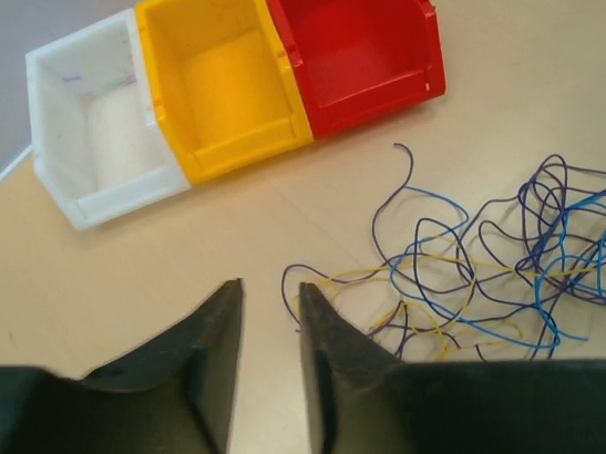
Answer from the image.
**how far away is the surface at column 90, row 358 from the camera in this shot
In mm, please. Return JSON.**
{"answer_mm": 387}

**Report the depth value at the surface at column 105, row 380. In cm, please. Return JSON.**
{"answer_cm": 7}

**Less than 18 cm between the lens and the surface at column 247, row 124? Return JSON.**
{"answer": false}

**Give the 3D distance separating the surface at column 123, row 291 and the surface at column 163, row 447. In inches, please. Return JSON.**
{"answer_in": 15}

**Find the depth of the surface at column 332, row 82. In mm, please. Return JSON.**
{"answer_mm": 432}

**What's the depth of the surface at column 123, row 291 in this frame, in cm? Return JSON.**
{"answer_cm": 40}

